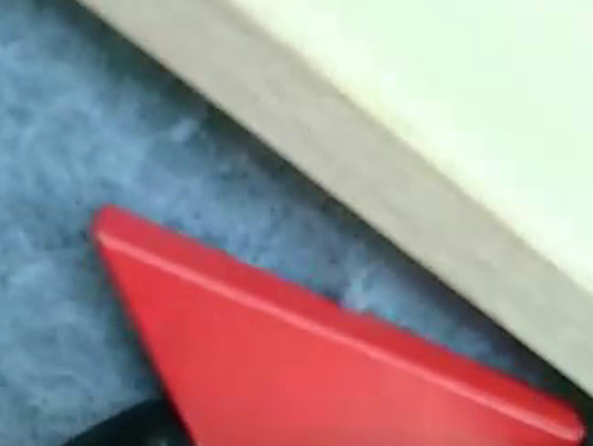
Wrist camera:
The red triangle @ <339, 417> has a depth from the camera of 10.6cm.
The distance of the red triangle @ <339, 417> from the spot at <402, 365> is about 1.1cm.
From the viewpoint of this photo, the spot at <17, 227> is 9.6cm away.
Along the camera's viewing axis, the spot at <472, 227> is 9.2cm out.
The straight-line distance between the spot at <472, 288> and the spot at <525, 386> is 2.2cm.
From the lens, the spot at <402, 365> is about 10.4cm away.
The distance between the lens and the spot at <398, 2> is 8.5cm.
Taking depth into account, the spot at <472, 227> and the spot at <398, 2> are 2.5cm apart.
